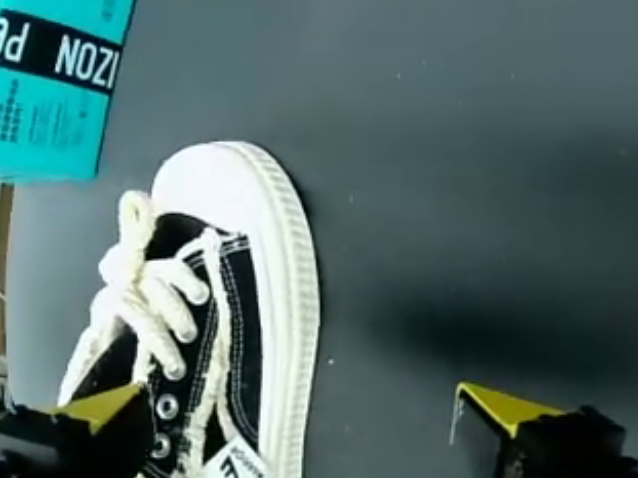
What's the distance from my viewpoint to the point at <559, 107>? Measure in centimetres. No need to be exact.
about 16 cm

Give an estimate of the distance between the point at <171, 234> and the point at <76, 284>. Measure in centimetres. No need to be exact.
about 27 cm

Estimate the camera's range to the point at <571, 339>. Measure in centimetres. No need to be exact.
about 15 cm

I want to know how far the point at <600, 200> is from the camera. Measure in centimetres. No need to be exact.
about 15 cm

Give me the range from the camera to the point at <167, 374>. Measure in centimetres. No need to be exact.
about 18 cm

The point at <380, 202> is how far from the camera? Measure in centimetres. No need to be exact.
about 21 cm

